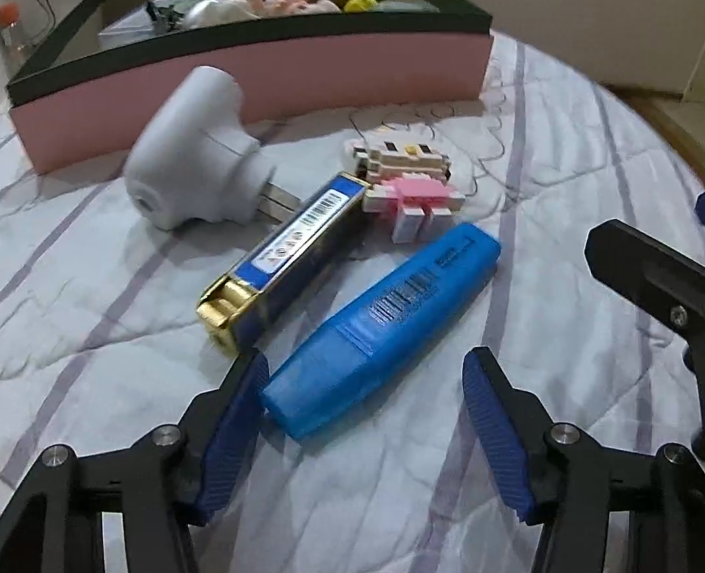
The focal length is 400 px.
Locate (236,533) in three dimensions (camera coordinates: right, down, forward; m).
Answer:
(-0.031, 0.068, 0.092)

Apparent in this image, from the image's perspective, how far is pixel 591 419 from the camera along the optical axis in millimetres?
114

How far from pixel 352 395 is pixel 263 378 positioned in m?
0.026

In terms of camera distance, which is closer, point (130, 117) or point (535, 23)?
point (130, 117)

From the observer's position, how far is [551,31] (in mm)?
1424

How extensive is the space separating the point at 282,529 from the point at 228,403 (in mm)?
40

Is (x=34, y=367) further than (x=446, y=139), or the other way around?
(x=446, y=139)

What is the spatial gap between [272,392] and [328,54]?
16.5 centimetres

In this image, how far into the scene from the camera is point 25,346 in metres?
0.115

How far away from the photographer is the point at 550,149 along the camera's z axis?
20.0cm

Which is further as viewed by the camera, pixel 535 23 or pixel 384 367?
pixel 535 23

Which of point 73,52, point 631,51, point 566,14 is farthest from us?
point 631,51

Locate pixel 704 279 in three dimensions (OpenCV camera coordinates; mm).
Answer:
(82, 1, 67)

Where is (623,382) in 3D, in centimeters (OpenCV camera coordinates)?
(9.8, 3.8, 12.1)

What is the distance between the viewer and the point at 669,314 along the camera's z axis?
2.89 inches

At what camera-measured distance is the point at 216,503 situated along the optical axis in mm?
70

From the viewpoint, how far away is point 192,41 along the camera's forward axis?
0.154 metres

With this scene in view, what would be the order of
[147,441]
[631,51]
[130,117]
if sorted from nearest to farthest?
[147,441] → [130,117] → [631,51]

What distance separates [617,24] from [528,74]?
209.2 centimetres

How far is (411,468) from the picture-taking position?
0.106 metres

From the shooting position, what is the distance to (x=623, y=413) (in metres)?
0.115

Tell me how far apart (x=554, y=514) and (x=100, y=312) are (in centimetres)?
14.9

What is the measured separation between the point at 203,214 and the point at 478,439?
12.5 centimetres
